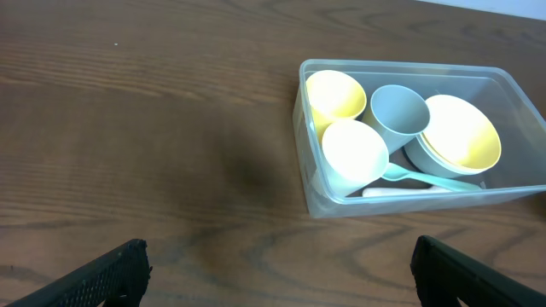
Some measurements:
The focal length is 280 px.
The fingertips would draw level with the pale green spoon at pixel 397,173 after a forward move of 262 millimeters.
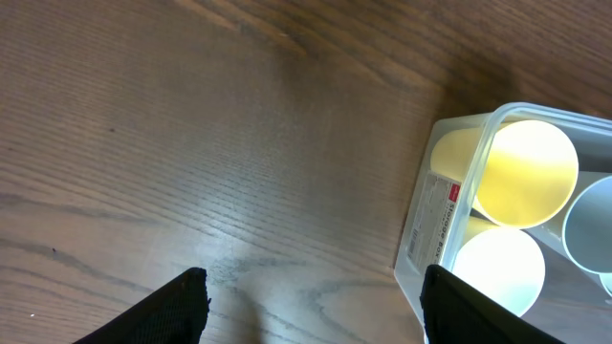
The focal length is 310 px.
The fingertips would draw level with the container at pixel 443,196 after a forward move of 131 millimeters.
